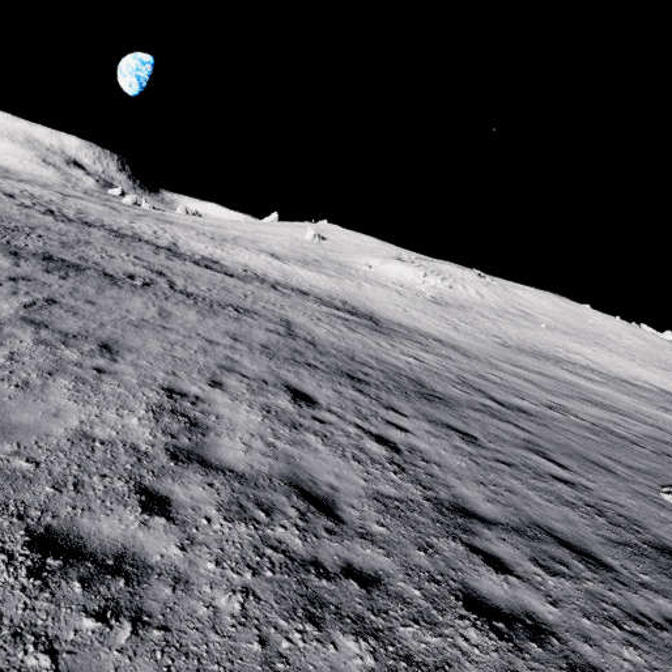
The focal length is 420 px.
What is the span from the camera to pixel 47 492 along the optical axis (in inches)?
168

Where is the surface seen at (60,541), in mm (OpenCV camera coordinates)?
(-2384, 1785, 3706)

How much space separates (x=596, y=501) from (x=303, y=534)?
6855mm

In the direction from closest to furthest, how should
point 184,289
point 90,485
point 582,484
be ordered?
point 90,485, point 582,484, point 184,289

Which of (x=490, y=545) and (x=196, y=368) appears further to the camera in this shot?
(x=196, y=368)

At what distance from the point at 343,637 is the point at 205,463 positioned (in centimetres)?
292

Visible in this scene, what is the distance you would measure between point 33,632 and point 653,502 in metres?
11.4

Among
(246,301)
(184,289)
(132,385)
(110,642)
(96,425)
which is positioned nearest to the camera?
(110,642)

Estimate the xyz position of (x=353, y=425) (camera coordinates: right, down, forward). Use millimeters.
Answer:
(371, 1834, 8618)

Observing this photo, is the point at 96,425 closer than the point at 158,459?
No

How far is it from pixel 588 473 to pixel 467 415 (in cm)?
324

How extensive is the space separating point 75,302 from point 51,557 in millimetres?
9522

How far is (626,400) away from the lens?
2667 centimetres

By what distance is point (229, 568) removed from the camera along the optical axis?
396 cm

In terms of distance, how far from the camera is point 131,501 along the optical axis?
14.8 ft

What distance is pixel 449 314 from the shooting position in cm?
4250

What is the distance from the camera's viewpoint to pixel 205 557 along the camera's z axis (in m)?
4.00

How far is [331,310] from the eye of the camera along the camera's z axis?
2633 cm

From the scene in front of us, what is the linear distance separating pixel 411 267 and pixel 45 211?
132ft

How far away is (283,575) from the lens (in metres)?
4.05

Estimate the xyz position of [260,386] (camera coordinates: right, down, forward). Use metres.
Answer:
(-1.65, 1.11, 9.29)

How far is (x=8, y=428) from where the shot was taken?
519cm

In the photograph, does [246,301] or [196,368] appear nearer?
[196,368]
